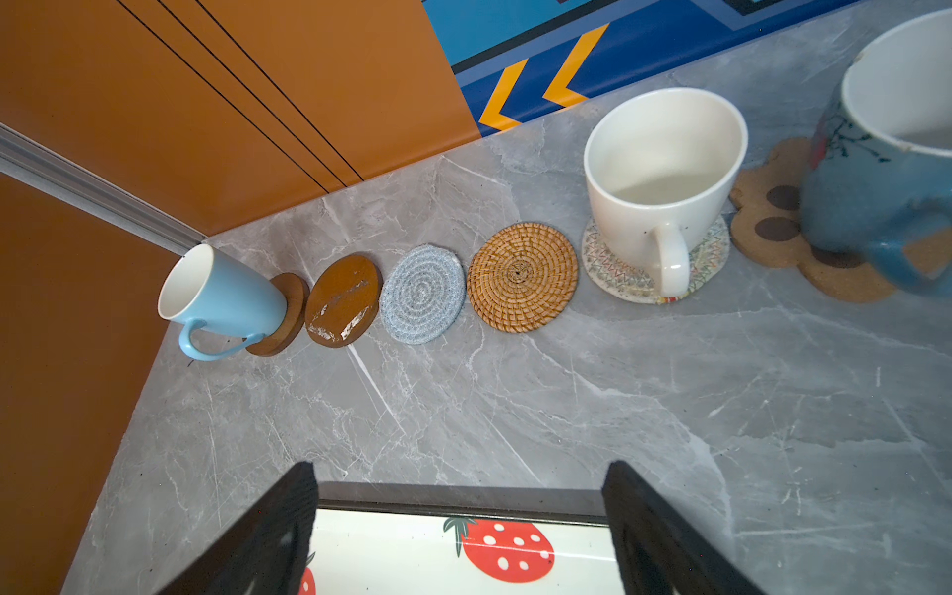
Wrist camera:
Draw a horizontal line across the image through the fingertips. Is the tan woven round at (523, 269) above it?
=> yes
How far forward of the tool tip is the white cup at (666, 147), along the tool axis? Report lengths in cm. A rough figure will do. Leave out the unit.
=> 18
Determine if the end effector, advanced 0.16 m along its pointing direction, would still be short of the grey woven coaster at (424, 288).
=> yes
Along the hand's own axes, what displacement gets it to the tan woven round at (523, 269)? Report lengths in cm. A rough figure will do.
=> right: 6, then down: 4, then forward: 23
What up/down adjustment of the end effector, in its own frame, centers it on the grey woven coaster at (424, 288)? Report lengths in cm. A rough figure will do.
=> down: 7
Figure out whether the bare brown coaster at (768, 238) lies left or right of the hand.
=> right
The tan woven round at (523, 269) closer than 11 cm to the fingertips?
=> no
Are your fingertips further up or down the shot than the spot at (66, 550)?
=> up
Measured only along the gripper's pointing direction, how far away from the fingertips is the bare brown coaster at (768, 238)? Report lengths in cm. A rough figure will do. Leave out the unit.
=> 17
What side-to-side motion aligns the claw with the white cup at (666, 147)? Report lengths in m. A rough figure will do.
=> right: 0.14
